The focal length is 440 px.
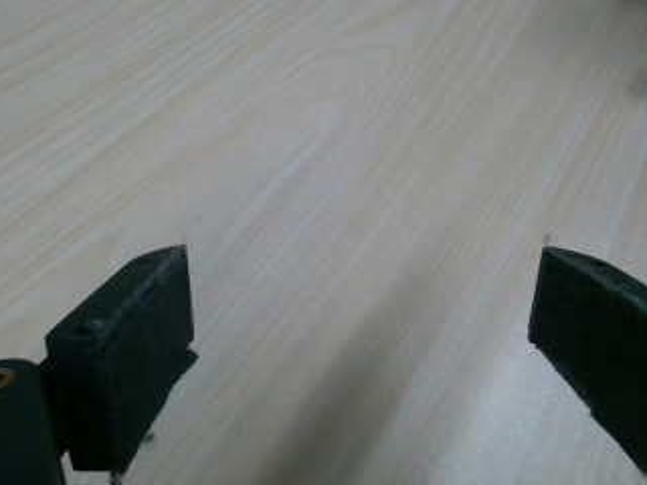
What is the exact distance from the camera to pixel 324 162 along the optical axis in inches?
7.04

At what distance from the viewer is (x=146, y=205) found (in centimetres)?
16.2

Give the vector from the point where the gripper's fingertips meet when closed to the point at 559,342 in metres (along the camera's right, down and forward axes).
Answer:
(0.037, 0.012, -0.026)

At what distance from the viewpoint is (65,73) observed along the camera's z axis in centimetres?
18.8

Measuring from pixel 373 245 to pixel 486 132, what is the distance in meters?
0.08

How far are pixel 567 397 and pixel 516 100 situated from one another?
135mm

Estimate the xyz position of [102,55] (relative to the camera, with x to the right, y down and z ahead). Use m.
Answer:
(-0.099, -0.084, 0.195)

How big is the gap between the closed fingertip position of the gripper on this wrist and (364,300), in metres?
0.04

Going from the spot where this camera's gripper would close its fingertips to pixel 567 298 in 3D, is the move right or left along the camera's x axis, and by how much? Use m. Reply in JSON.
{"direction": "right", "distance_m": 0.038}

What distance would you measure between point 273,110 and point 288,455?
13.5cm

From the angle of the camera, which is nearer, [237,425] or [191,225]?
[237,425]

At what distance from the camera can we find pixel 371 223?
0.550ft

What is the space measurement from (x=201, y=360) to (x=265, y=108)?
0.358 ft

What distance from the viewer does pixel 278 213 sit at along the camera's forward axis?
166 mm

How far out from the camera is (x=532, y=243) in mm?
170

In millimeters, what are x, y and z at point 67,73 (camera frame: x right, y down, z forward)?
(-110, -73, 188)

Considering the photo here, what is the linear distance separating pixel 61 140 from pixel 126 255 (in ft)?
0.20

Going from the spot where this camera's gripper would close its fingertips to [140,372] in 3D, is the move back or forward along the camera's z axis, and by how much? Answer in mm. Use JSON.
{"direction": "back", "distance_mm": 39}

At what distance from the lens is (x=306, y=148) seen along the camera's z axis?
0.18 meters

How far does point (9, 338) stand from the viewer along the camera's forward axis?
0.14 meters

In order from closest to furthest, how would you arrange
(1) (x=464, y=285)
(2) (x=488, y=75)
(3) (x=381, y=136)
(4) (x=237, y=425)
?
(4) (x=237, y=425), (1) (x=464, y=285), (3) (x=381, y=136), (2) (x=488, y=75)

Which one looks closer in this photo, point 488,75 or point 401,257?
point 401,257

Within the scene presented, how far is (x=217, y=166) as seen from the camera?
0.568 feet

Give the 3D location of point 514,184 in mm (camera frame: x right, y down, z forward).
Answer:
(80, -24, 183)

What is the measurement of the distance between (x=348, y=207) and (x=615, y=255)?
10.7 cm

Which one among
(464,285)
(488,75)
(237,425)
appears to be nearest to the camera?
(237,425)
